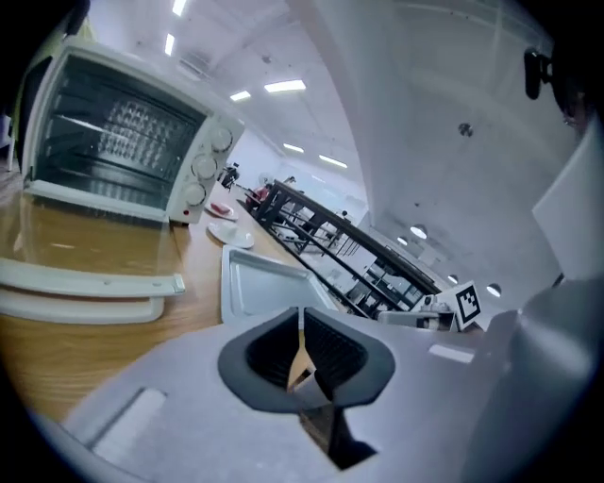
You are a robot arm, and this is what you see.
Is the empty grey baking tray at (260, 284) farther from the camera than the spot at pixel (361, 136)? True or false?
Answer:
false
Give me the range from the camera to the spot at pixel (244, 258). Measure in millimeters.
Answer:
That's 350 mm.
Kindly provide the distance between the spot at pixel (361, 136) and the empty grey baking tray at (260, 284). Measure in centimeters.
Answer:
~226.9 cm
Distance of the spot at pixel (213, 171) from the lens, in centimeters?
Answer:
I'd say 26.0 cm.
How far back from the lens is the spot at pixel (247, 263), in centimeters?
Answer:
Close to 35.2 cm.
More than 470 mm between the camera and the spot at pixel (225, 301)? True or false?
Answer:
false
